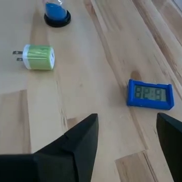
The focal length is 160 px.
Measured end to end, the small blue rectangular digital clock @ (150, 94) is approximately 6.3 cm.
